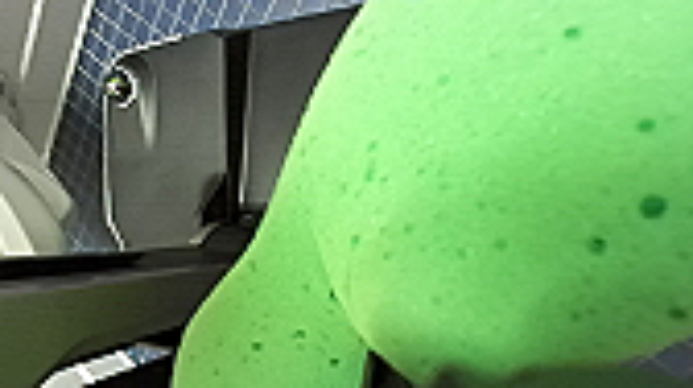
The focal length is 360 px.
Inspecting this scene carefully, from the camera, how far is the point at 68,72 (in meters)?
0.962

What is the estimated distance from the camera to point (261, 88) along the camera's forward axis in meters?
0.488

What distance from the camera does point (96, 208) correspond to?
1.019m

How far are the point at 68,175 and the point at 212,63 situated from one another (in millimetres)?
857

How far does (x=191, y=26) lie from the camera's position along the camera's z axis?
79.6 centimetres

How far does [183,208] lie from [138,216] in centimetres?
9.2

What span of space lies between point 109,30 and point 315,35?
72.4cm

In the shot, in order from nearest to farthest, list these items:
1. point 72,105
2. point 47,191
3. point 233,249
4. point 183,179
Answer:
1. point 233,249
2. point 183,179
3. point 47,191
4. point 72,105

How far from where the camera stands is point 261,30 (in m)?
0.493

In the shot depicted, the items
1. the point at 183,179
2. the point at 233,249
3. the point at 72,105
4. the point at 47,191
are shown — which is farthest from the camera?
the point at 72,105

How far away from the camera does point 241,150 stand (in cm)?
48.9

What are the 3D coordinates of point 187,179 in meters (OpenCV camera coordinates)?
(-0.205, -0.024, 0.494)

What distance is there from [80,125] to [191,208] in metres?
0.745

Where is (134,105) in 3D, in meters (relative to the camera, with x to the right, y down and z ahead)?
(-0.293, -0.133, 0.520)

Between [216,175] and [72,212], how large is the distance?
0.506 metres

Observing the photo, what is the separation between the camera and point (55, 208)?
29.25 inches

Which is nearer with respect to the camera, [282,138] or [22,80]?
[282,138]

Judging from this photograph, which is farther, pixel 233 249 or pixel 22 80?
pixel 22 80

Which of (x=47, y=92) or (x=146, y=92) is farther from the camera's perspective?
(x=47, y=92)

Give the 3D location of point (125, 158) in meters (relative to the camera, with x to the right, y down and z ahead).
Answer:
(-0.317, -0.058, 0.539)

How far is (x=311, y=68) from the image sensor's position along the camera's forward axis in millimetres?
461

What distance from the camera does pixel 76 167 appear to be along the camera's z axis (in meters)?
1.029

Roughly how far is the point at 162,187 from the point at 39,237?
0.222 meters
